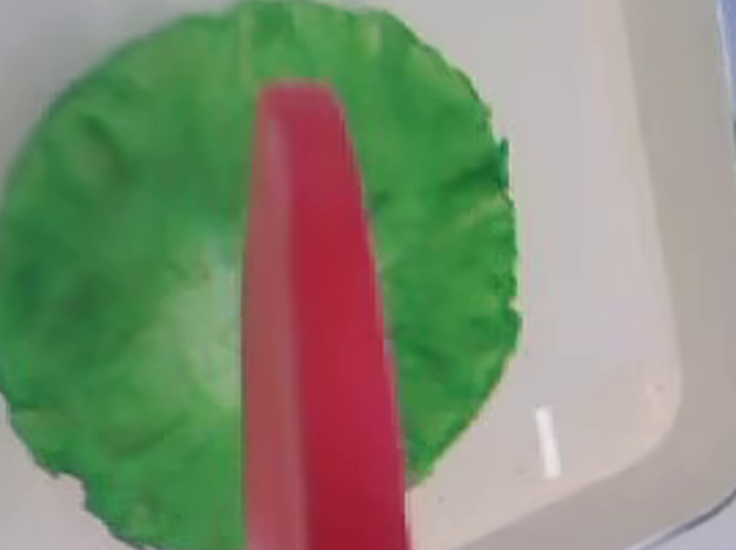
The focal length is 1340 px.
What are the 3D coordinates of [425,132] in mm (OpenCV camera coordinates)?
(12, -31, 293)

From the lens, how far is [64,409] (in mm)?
265

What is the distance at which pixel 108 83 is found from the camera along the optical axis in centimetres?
25.9

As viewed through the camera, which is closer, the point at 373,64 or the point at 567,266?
the point at 373,64

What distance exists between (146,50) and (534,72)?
110mm

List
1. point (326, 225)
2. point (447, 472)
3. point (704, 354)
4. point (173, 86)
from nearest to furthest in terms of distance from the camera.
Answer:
point (326, 225) → point (173, 86) → point (447, 472) → point (704, 354)

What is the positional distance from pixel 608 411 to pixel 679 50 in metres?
0.10

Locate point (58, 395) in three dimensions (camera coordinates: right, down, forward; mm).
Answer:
(-61, 24, 264)

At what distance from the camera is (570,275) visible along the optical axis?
1.151 feet

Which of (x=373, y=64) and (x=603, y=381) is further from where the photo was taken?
(x=603, y=381)

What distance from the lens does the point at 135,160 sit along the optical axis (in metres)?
0.26

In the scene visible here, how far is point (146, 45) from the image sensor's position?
26.2 cm

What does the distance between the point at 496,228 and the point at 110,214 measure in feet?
0.29

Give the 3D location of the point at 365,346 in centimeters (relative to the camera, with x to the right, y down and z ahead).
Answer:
(0.0, 0.6, 10.6)

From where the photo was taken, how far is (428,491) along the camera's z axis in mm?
337

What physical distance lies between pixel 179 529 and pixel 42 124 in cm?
8.8

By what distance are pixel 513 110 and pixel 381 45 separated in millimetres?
58

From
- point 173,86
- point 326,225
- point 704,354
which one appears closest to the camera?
point 326,225

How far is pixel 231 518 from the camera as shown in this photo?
0.28 m

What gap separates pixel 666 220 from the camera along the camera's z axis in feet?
1.18

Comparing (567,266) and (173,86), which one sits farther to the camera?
(567,266)

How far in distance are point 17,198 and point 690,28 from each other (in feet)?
0.56

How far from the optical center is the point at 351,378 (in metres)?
0.10
